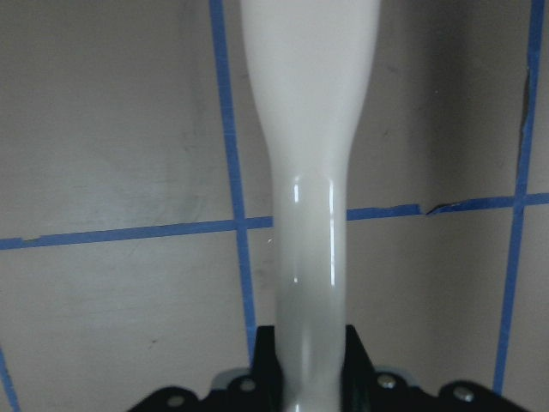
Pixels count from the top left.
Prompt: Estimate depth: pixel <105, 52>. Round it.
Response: 0.30m.

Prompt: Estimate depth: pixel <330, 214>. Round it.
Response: 0.12m.

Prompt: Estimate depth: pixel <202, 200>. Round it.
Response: 0.33m.

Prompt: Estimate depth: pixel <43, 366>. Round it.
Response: 0.38m.

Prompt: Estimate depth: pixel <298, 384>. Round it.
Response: 0.12m.

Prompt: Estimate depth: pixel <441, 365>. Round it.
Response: 0.39m.

